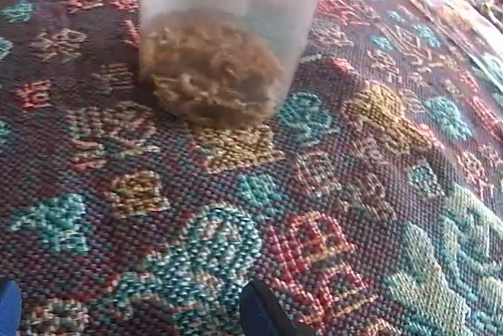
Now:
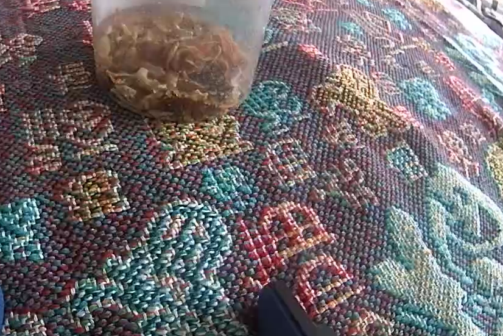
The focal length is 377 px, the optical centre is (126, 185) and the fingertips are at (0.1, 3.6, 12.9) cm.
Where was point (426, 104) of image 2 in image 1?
[449, 123]
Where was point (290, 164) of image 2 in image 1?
[318, 176]
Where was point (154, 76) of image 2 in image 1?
[196, 82]
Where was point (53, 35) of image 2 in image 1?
[96, 32]
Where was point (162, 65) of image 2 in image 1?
[204, 72]
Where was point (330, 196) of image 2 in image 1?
[353, 208]
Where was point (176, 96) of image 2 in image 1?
[217, 103]
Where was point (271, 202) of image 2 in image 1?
[298, 211]
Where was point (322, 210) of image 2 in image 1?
[344, 220]
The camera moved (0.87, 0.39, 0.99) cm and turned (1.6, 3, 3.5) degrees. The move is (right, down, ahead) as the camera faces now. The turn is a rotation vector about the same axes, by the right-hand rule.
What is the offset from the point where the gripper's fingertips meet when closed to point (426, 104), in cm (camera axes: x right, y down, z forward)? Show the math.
Match in image 1: (449, 123)
Lens distortion: too large to triangulate
Estimated depth ≈ 18.5 cm
Right of the camera ≈ 19.8 cm
Down from the camera ≈ -5.4 cm
Offset = (right, down, depth) - fingertips = (19.8, -5.4, 18.5) - (0.1, 3.6, 12.9) = (19.7, -9.0, 5.6) cm
Between the fingers? no
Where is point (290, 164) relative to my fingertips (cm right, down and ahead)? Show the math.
Match in image 1: (318, 176)
Lens distortion: too large to triangulate
Estimated depth ≈ 15.0 cm
Right of the camera ≈ 7.0 cm
Down from the camera ≈ -0.9 cm
Offset = (right, down, depth) - fingertips = (7.0, -0.9, 15.0) - (0.1, 3.6, 12.9) = (6.9, -4.5, 2.1) cm
Between the fingers? no
